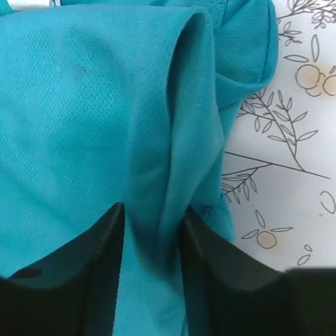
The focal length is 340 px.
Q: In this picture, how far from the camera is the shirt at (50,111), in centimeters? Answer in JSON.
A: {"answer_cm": 14.0}
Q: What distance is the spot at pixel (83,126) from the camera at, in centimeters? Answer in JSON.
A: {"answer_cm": 13.8}
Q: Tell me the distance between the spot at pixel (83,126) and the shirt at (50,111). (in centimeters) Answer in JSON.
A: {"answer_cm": 1.6}
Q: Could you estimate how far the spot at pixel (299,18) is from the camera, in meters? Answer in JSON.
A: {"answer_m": 0.130}
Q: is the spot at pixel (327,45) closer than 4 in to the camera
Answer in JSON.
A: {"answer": false}
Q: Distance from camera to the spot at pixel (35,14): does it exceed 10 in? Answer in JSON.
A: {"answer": false}
